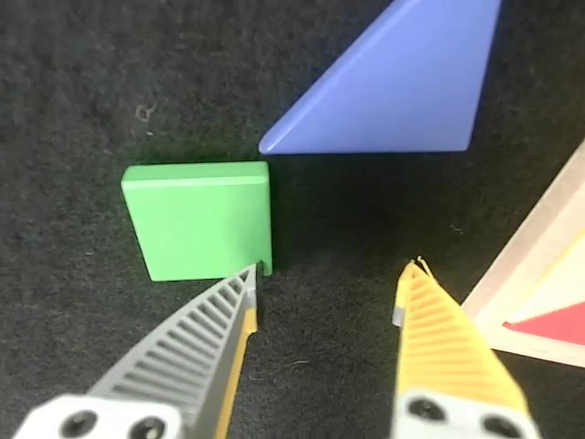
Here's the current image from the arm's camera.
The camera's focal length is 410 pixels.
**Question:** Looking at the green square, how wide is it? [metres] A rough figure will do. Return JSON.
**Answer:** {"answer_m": 0.04}

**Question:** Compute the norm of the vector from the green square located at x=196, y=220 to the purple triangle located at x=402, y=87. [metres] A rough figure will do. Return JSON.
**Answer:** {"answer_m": 0.06}

